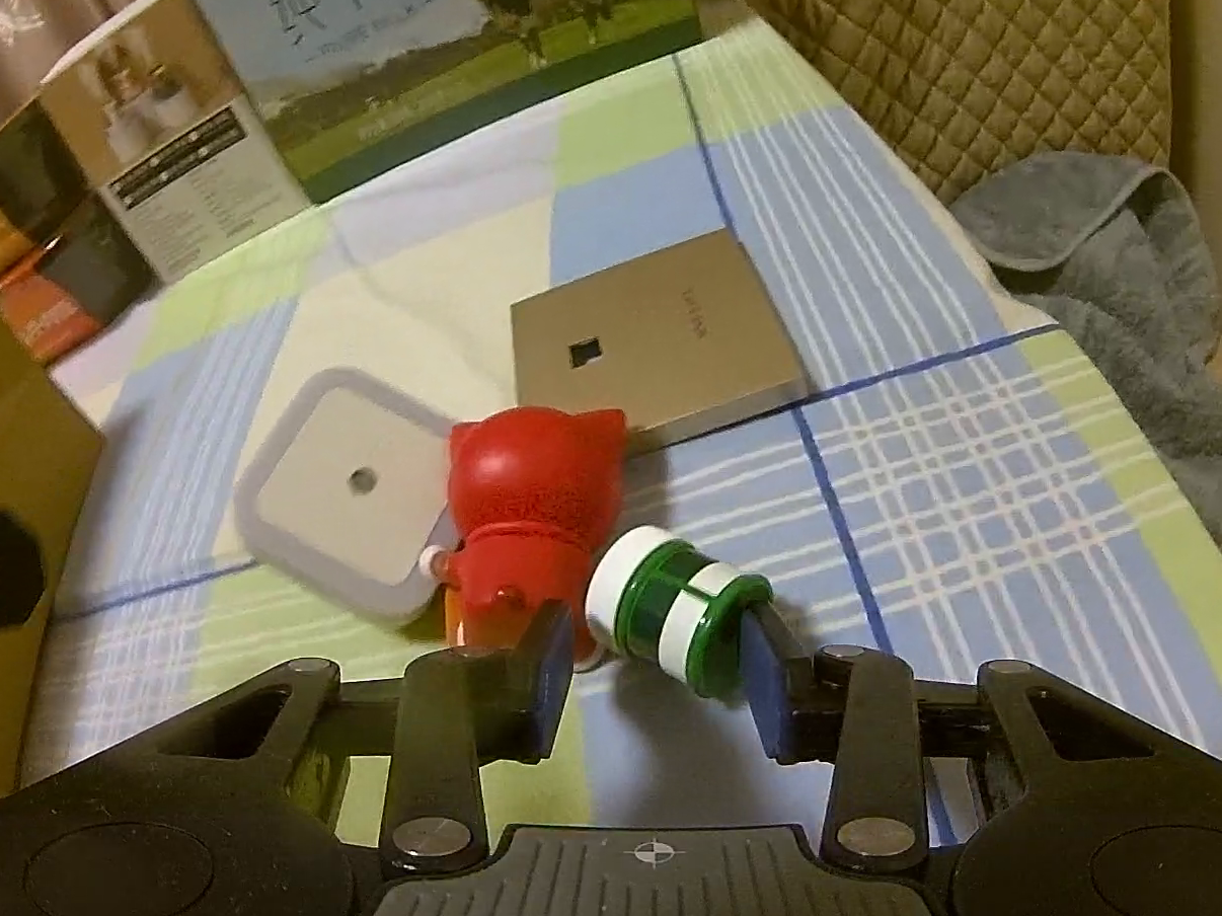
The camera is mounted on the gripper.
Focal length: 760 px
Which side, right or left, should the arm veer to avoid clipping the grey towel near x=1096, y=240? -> Left.
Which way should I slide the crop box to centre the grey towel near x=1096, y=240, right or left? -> Right.
